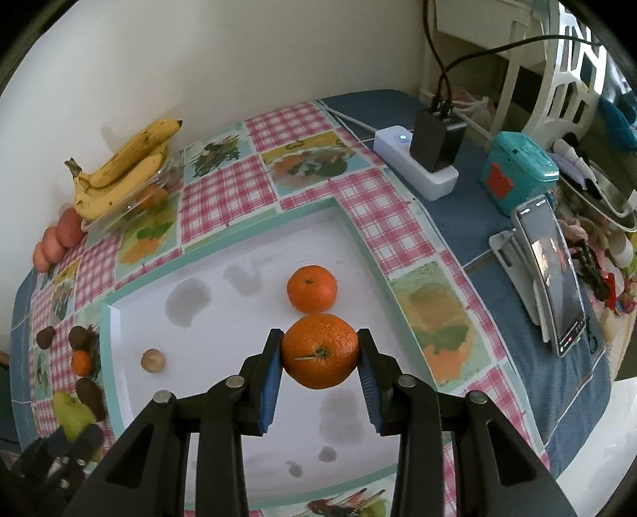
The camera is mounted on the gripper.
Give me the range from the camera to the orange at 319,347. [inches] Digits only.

3.9

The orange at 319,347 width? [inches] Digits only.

1.4

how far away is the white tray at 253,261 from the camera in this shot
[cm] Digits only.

23.3

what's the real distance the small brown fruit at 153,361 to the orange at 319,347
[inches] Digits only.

7.2

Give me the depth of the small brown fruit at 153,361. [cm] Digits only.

18.0

